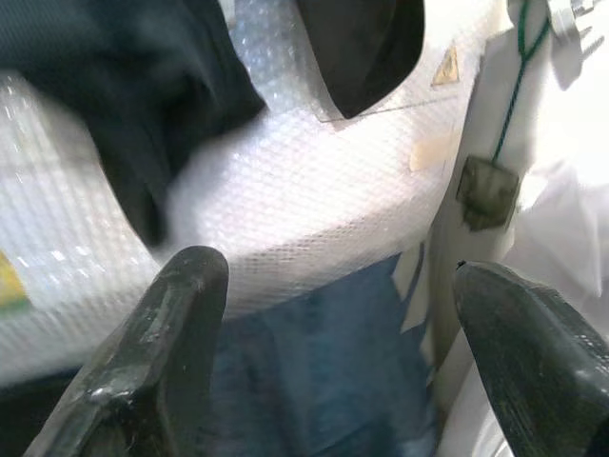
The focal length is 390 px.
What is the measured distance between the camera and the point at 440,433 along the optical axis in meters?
0.614

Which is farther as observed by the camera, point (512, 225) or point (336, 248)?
point (512, 225)

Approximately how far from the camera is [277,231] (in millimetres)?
344

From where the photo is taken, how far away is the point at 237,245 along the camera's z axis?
1.076 ft

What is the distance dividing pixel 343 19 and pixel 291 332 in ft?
0.977

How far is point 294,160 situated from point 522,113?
0.332m

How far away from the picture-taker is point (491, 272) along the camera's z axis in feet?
0.278

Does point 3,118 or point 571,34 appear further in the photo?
point 571,34

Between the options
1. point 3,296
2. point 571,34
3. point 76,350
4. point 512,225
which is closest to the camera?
point 3,296

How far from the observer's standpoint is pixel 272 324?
39.5cm

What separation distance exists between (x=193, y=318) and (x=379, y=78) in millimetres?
270

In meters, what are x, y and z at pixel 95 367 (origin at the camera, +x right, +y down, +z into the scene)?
(-0.032, 0.021, 0.059)

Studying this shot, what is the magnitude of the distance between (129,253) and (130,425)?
0.256 metres

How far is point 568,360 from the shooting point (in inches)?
2.40

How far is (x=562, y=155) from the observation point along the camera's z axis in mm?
436

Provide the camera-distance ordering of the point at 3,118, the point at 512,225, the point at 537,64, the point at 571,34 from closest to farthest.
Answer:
the point at 3,118, the point at 571,34, the point at 537,64, the point at 512,225

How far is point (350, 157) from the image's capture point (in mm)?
353

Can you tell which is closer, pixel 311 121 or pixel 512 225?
pixel 311 121

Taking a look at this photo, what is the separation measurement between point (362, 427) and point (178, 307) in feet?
1.635

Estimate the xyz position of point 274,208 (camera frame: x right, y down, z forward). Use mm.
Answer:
(-27, -18, 330)

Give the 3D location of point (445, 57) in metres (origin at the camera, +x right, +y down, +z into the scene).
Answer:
(0.133, -0.164, 0.364)

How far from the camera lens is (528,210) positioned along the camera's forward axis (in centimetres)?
43.8

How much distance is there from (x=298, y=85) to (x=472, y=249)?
417mm
